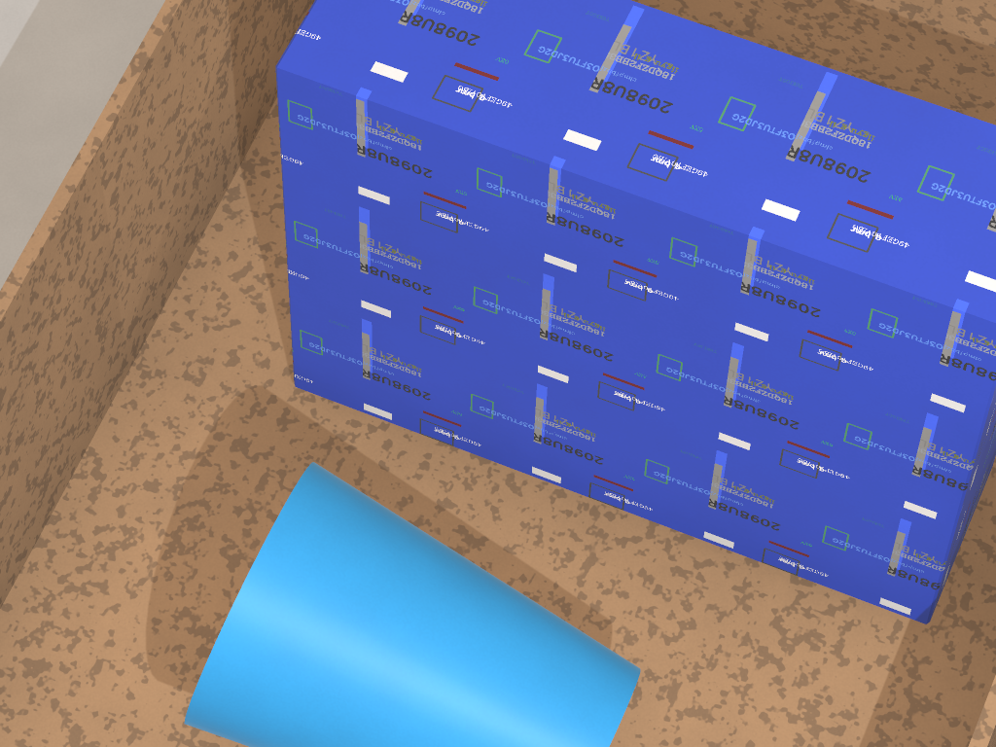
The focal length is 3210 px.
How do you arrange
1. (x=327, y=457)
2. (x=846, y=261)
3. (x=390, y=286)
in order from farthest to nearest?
1. (x=327, y=457)
2. (x=390, y=286)
3. (x=846, y=261)

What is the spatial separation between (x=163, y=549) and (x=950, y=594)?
24.2cm

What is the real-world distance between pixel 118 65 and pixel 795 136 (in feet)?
0.984

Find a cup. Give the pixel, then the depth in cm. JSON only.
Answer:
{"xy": [395, 644], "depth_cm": 87.7}

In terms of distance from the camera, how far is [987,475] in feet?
3.250

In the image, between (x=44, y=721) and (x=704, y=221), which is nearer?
(x=704, y=221)

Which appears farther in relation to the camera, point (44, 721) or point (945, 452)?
point (44, 721)

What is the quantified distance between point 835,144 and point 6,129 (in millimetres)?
326

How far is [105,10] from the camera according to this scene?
1091 mm

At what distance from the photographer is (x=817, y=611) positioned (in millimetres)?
980

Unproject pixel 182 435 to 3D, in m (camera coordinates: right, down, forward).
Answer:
(-0.099, 0.019, 1.012)

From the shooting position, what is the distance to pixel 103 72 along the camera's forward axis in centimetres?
108.0

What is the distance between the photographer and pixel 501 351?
0.946m

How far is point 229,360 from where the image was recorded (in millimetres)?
1024

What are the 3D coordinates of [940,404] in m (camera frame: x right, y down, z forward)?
(0.121, 0.008, 0.876)

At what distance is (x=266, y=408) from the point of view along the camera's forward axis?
101.6 centimetres

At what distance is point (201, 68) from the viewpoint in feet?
3.236

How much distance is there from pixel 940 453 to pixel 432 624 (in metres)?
0.149
